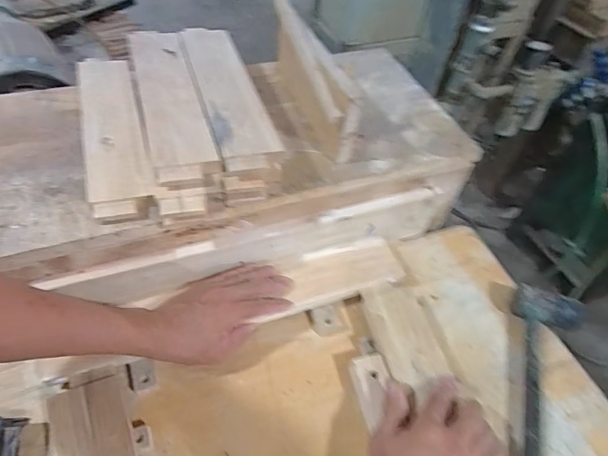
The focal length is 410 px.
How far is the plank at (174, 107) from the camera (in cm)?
53.4
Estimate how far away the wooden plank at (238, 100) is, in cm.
54.1
